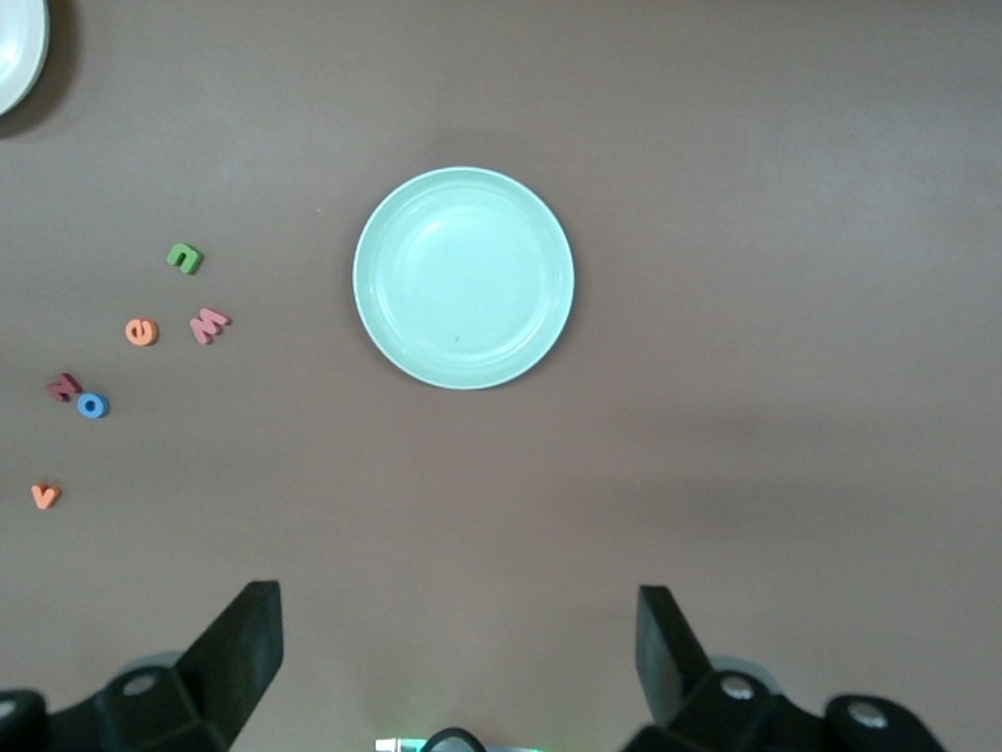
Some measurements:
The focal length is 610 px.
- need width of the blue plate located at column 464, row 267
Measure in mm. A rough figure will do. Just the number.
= 198
